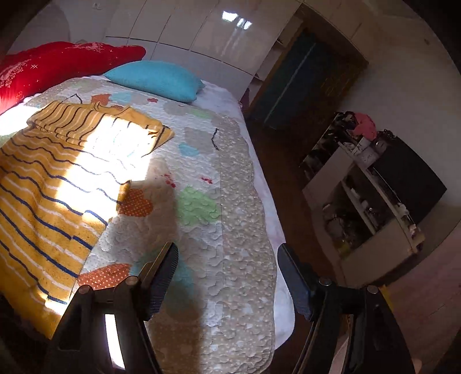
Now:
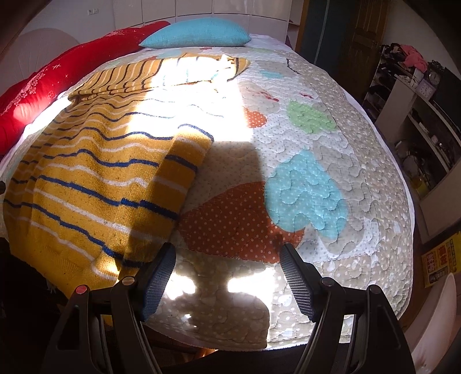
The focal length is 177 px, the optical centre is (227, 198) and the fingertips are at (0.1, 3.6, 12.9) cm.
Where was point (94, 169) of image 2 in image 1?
[32, 224]
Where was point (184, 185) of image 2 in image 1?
[82, 258]
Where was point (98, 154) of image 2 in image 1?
[36, 210]
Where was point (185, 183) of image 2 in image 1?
[83, 257]
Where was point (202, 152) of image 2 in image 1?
[97, 236]
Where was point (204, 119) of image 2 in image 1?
[105, 204]
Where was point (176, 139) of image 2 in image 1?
[81, 224]
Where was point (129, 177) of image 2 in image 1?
[53, 240]
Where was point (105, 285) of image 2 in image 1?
[37, 306]
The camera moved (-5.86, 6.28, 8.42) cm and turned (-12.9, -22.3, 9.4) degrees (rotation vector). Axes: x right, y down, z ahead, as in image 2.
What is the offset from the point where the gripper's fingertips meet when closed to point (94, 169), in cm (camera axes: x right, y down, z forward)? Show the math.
In image 1: (32, 224)
Lens distortion: too large to triangulate
Depth by eye ≈ 13.9 cm
Right of the camera ≈ -13.3 cm
Down from the camera ≈ -2.9 cm
Offset = (right, down, depth) - fingertips = (-13.3, -2.9, 13.9) - (0.1, 3.6, 12.9) = (-13.4, -6.5, 1.0) cm
Between the fingers? no
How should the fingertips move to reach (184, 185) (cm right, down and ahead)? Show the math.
In image 1: (82, 258)
Lens distortion: too large to triangulate
Depth by eye ≈ 13.6 cm
Right of the camera = (x - centre x) * depth / focal length = (184 - 227) * 13.6 / 177 = -3.3 cm
Down from the camera = (y - centre y) * depth / focal length = (185 - 198) * 13.6 / 177 = -1.0 cm
Offset = (right, down, depth) - fingertips = (-3.3, -1.0, 13.6) - (0.1, 3.6, 12.9) = (-3.4, -4.6, 0.7) cm
Between the fingers? no
